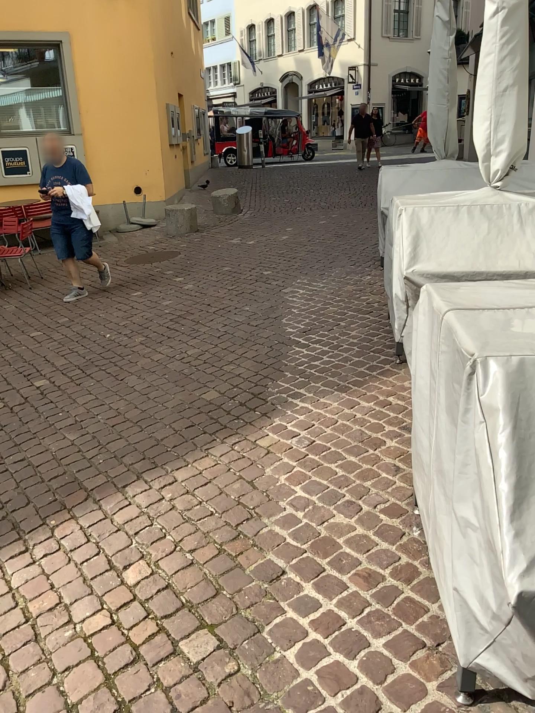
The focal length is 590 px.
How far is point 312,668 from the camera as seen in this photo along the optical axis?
65.4 inches

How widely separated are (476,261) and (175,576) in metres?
2.26

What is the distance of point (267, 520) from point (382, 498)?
1.53ft

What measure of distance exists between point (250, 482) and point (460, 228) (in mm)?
1882

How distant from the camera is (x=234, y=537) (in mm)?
2264

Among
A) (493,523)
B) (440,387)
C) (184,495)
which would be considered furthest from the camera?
(184,495)

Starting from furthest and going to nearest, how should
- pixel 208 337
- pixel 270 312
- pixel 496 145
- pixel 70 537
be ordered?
pixel 270 312
pixel 208 337
pixel 496 145
pixel 70 537

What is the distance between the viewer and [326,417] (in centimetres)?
309

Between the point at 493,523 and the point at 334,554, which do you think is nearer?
the point at 493,523

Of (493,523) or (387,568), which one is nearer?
(493,523)

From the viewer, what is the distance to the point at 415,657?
1.65 meters

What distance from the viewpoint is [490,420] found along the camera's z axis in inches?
47.4

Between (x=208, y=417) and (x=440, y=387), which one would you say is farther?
(x=208, y=417)

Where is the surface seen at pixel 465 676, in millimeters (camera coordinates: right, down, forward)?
(519, 857, 1546)

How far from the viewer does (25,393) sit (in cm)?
399

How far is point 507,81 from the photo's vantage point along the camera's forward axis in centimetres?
339

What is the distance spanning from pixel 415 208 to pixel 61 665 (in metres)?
2.86

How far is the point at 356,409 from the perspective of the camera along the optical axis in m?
3.12

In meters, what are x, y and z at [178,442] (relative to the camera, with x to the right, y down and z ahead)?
(-0.45, 0.48, 3.05)

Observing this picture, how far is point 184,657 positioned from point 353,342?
267cm

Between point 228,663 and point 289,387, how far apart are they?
1.94 m

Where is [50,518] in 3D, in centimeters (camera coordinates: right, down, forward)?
(-92, 73, 254)

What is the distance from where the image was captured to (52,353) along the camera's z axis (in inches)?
186
